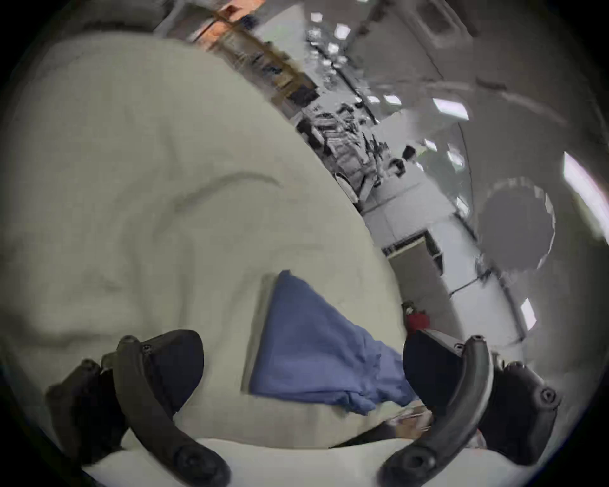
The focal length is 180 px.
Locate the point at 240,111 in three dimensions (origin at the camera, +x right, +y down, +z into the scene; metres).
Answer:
(-0.162, -0.337, 0.358)

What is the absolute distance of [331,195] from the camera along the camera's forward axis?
0.674m

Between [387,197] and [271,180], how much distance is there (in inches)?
142.62

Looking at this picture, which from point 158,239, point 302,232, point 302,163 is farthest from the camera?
point 302,163

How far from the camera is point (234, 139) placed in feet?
0.883

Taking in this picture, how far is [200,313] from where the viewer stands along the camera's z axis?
0.385 ft

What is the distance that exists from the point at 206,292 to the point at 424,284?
4.417 feet

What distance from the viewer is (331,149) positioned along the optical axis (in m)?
4.303

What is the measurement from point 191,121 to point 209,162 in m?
0.088

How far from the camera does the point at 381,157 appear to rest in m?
2.104

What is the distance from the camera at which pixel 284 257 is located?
0.239 metres

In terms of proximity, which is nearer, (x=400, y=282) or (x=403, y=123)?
(x=400, y=282)

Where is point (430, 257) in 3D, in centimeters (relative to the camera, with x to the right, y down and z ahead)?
(97.4, 10.3, 117.4)

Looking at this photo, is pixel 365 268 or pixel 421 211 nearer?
pixel 365 268

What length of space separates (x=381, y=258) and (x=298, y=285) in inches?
40.84

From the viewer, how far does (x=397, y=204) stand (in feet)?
10.276

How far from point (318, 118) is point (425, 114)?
159.60 inches

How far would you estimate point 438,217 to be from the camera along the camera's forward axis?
244.7 cm

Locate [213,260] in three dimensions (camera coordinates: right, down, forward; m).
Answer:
(-0.082, 0.015, 0.149)

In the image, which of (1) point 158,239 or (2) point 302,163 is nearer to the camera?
(1) point 158,239

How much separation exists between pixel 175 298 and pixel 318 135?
3.830 metres

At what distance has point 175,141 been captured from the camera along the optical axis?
156 millimetres

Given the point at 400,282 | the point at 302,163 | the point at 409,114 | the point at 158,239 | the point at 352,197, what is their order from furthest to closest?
the point at 409,114, the point at 352,197, the point at 400,282, the point at 302,163, the point at 158,239
